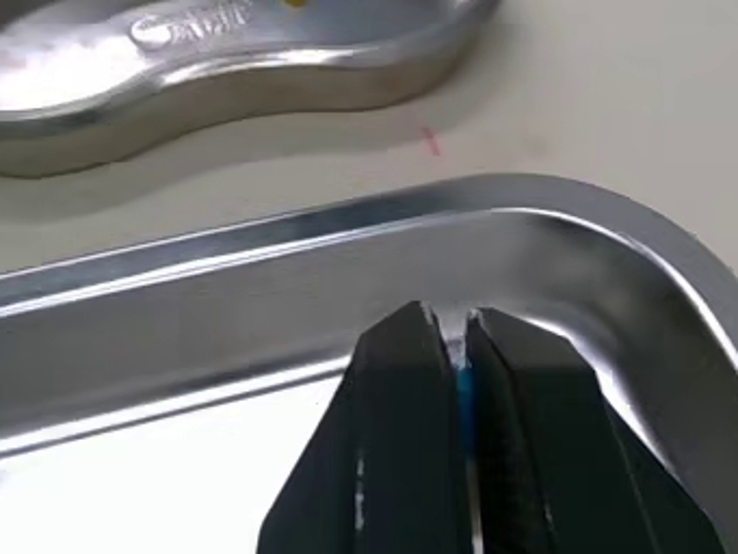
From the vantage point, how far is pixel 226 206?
220mm

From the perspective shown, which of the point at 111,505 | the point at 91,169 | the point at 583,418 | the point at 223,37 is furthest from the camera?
the point at 223,37

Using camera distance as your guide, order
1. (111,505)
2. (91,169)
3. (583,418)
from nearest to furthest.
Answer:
(583,418) < (111,505) < (91,169)

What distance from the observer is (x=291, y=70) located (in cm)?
21.8

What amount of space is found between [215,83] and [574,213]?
3.81 inches

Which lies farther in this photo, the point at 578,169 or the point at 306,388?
the point at 578,169

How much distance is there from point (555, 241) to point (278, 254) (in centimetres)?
6.0

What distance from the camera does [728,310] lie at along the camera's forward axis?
0.169 meters

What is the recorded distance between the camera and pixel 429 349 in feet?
0.267

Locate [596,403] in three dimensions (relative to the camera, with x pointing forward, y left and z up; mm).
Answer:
(75, -20, -11)

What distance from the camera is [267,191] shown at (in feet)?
0.734

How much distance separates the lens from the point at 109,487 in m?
0.171

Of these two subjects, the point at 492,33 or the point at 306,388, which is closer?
the point at 306,388

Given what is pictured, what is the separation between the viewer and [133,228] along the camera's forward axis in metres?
0.214

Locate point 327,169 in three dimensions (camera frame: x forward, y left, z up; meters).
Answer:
(0.228, 0.011, 0.029)

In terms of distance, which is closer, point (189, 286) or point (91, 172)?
point (189, 286)

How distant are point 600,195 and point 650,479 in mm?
128

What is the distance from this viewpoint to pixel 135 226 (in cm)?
21.4

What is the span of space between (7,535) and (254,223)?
78 millimetres

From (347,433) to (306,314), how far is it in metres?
0.113

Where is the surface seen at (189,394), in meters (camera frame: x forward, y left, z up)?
(0.181, 0.038, -0.025)

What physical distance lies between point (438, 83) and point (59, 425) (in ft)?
0.465

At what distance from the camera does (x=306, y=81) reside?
0.725 feet
